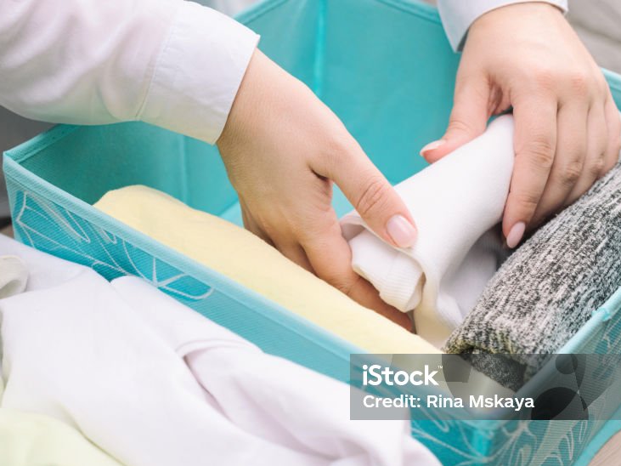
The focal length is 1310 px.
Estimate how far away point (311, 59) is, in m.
0.99
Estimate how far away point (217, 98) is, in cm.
72.3
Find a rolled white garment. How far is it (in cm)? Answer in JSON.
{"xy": [448, 232], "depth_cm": 71.7}
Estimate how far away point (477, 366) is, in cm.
65.1
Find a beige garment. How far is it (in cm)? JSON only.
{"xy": [256, 266], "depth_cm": 70.4}
